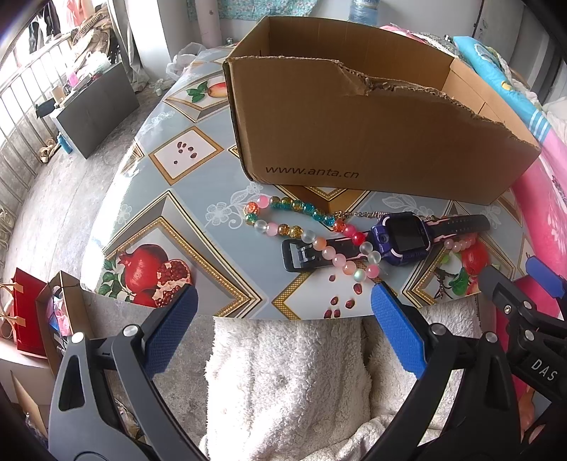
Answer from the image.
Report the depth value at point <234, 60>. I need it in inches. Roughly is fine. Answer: Its depth is about 4 in.
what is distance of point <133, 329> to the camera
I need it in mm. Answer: It's roughly 62 mm from the lens.
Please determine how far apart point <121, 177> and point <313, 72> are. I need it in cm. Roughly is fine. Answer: Straight line: 23 cm.
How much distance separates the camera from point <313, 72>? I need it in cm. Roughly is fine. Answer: Close to 9 cm.
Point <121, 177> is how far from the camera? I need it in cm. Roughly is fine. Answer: It's about 20 cm away.
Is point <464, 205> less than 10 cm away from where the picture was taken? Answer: No.
